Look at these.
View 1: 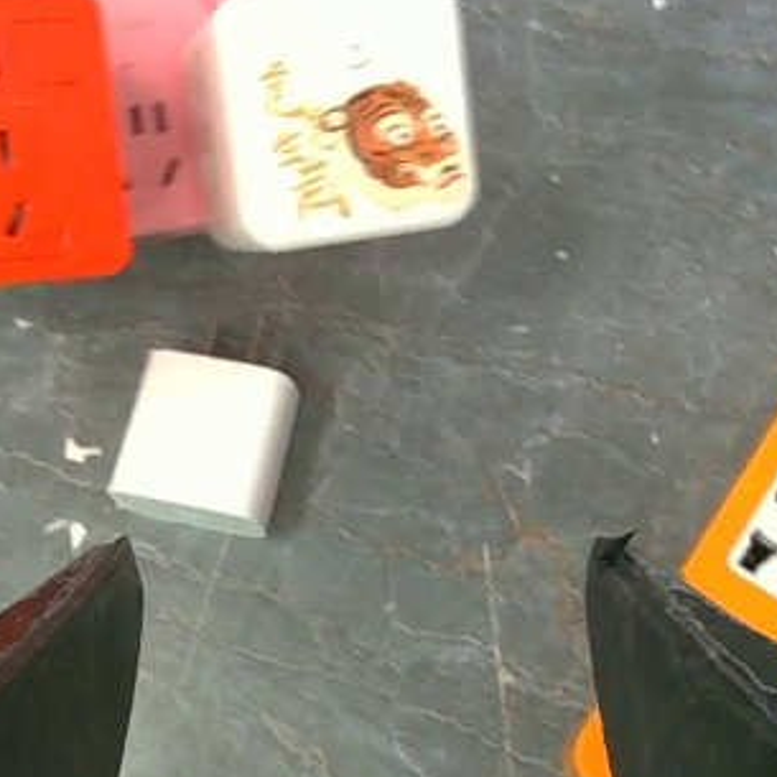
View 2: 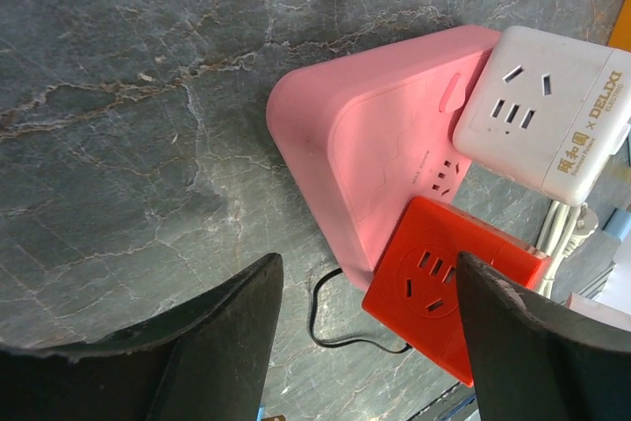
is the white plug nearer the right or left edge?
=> right
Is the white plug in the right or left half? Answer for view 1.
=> left
